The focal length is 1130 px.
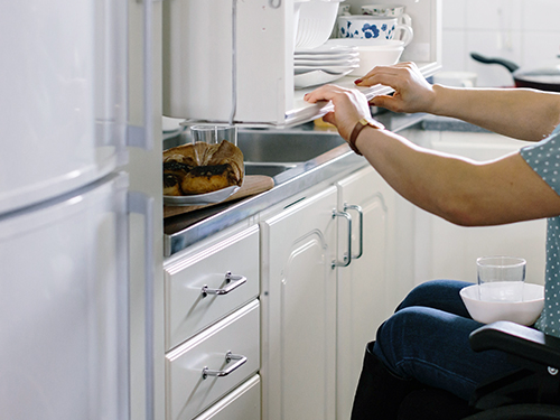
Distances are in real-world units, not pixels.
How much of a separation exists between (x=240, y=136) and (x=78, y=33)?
1.22 metres

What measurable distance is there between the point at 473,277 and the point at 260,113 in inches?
51.5

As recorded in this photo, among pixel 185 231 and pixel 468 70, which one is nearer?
pixel 185 231

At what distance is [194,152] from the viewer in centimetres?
187

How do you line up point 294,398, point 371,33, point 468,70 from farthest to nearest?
point 468,70 > point 371,33 > point 294,398

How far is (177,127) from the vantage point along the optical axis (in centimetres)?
241

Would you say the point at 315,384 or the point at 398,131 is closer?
the point at 315,384

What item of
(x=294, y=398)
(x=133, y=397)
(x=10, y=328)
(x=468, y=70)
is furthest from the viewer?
(x=468, y=70)

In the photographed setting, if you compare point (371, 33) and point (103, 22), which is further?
point (371, 33)

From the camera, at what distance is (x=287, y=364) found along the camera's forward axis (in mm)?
2020

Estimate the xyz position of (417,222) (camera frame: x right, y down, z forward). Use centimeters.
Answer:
(35, 3, 287)

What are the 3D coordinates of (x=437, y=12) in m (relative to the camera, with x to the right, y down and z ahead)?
(0.35, -0.44, 2.51)

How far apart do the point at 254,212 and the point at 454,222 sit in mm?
430

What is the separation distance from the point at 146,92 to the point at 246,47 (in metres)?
0.28

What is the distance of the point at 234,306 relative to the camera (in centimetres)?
181

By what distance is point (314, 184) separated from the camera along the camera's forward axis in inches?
82.5

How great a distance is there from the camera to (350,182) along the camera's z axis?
7.50 ft

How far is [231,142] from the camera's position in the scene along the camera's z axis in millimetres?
1951

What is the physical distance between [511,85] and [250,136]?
3.56ft

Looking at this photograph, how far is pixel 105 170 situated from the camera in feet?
4.66

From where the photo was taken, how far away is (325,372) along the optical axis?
2201 millimetres

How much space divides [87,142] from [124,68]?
0.13 meters

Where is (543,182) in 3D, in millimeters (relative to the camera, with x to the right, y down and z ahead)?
(335, -35, 1411)
